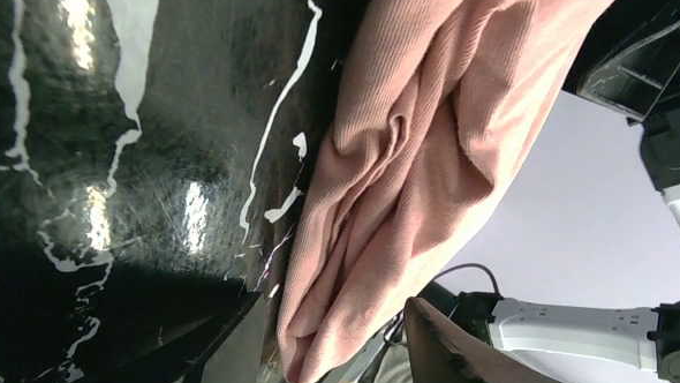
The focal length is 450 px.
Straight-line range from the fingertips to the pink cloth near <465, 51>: 3.3 inches.
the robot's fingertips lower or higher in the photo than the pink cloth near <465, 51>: Lower.
